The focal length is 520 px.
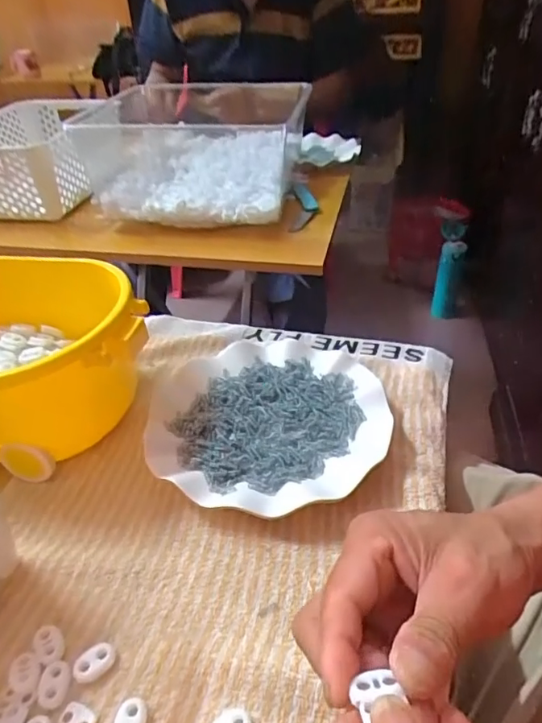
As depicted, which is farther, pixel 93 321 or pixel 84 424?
pixel 93 321

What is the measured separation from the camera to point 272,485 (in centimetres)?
35.1

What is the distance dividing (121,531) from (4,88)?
2163 mm

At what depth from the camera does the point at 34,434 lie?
355 millimetres

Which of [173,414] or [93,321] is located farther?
[93,321]

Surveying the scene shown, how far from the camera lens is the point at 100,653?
0.276 m

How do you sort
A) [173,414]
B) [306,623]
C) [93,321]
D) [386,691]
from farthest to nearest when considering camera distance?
1. [93,321]
2. [173,414]
3. [306,623]
4. [386,691]

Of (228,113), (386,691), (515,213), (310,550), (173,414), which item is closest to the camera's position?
(386,691)

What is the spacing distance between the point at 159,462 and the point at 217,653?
13.5 cm

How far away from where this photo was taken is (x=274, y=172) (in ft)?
2.439

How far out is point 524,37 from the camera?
1069mm

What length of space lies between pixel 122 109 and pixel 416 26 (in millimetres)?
1174

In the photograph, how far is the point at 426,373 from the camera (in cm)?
46.0

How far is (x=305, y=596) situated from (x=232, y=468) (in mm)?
101

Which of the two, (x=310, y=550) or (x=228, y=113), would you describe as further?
(x=228, y=113)

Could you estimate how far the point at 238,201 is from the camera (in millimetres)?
720

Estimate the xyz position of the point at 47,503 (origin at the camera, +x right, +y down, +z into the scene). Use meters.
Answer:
(-0.159, 0.102, 0.364)

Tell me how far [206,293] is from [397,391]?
4.099 ft

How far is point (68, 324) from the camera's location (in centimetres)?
46.5

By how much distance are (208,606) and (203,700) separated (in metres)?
0.051

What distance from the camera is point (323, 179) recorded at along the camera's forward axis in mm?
902

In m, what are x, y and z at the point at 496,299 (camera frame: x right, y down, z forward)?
(0.652, -0.177, 1.495)

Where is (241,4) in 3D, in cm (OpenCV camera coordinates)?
(-6.5, -77.8, 115.6)
